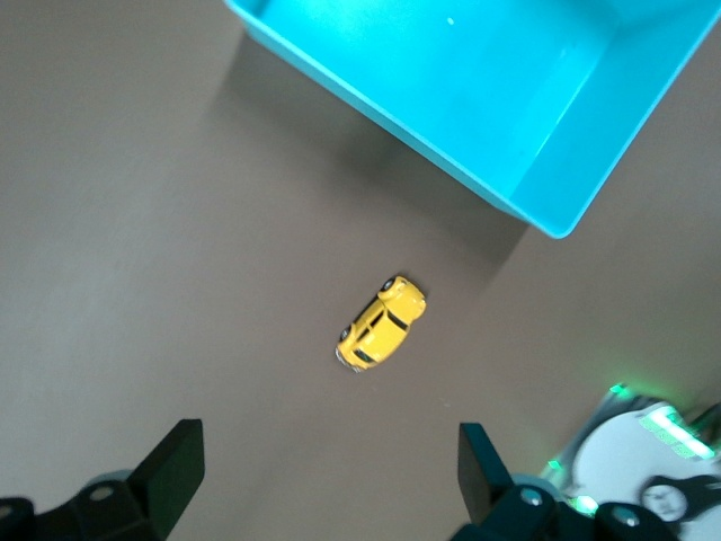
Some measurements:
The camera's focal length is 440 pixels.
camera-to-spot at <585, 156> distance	0.39m
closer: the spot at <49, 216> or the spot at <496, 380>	the spot at <49, 216>
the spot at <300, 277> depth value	0.44m
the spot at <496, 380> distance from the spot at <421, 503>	0.19m
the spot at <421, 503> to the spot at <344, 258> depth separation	0.12m
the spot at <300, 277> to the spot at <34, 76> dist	0.27m
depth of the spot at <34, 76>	0.34m
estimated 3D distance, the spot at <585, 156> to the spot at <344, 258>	0.24m
